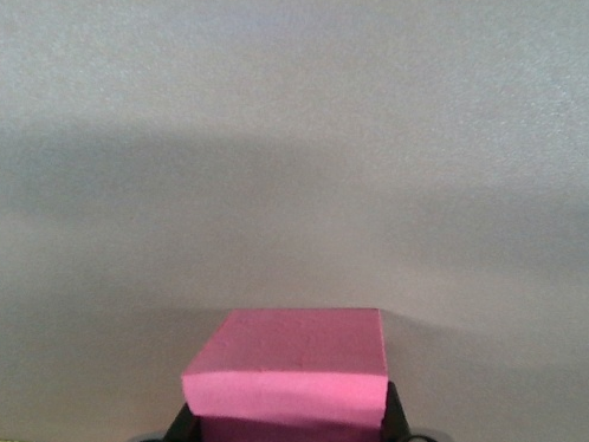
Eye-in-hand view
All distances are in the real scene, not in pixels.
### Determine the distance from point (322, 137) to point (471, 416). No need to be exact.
about 0.13m

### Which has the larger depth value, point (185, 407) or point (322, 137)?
point (322, 137)

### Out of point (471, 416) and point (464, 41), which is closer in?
point (464, 41)

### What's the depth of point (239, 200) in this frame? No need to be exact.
about 0.18m

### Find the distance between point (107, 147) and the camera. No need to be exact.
about 0.18m

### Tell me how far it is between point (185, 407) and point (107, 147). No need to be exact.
about 0.10m

